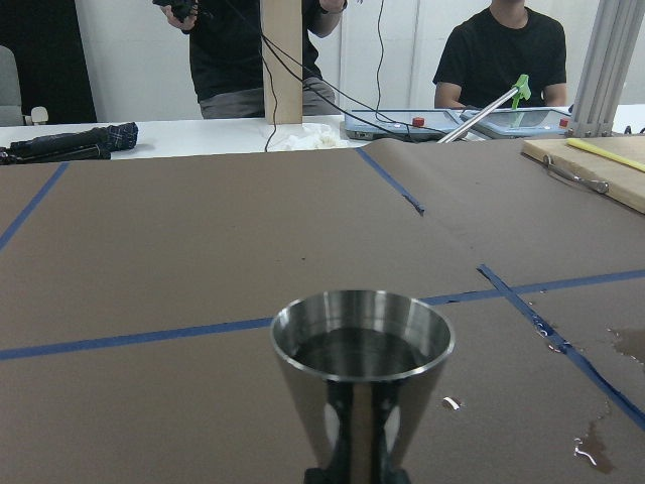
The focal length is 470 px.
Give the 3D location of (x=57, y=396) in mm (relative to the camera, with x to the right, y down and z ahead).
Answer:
(-148, 85, 262)

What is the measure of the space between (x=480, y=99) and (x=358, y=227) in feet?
5.103

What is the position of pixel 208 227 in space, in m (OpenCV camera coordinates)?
(-0.112, -0.017, 0.456)

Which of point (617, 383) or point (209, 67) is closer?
point (617, 383)

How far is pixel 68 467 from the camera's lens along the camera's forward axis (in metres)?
0.223

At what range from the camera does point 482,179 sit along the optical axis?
23.08 inches

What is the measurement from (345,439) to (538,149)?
25.05 inches

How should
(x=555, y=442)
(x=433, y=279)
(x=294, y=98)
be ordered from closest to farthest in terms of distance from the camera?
(x=555, y=442) → (x=433, y=279) → (x=294, y=98)

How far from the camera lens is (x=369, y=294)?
0.148 meters

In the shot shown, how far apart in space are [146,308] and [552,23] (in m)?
1.938

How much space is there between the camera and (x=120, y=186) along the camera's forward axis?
552 mm

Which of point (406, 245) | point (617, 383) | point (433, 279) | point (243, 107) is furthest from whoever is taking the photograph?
point (243, 107)

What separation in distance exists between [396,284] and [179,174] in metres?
0.346

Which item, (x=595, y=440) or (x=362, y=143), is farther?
(x=362, y=143)

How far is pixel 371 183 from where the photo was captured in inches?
22.59

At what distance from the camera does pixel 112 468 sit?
222 millimetres

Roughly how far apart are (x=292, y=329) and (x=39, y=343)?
240 millimetres

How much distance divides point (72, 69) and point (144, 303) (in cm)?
214.2

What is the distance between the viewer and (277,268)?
1.280 feet

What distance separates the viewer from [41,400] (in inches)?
10.20

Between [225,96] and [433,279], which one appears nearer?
[433,279]

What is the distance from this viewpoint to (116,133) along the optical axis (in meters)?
0.997

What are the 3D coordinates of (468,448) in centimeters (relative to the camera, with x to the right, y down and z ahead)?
(7.3, 10.2, 23.5)
